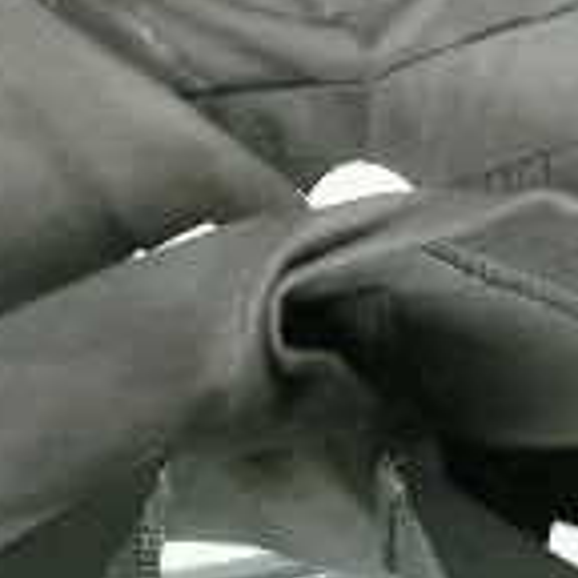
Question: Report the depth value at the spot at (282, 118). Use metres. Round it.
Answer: It's 0.42m away.

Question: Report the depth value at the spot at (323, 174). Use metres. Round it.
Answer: It's 0.44m away.

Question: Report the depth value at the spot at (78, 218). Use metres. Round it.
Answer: It's 0.35m away.

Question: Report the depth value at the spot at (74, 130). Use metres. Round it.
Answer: It's 0.34m away.

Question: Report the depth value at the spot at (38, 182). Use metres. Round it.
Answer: It's 0.34m away.

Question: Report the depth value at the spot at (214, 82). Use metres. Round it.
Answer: It's 0.40m away.

